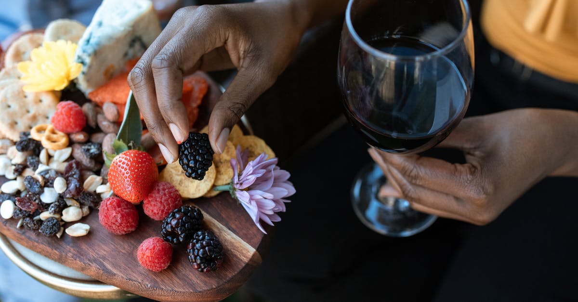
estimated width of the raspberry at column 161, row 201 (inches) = 0.9
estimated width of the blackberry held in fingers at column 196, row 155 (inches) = 0.8
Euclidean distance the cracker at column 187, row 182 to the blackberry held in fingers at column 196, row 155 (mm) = 31
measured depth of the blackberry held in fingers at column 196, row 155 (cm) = 41.3
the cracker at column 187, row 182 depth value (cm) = 43.8
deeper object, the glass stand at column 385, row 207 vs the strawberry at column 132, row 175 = glass stand
